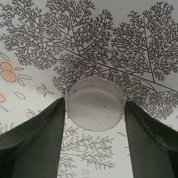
(1) Jaw opening for the white bottle cap located at <95, 103>? In centimeters, please. A rough figure will do.
Solution: 4 cm
(2) So how far away from us is the white bottle cap located at <95, 103> in this picture? In centimeters, please. A rough figure will do.
Solution: 13 cm
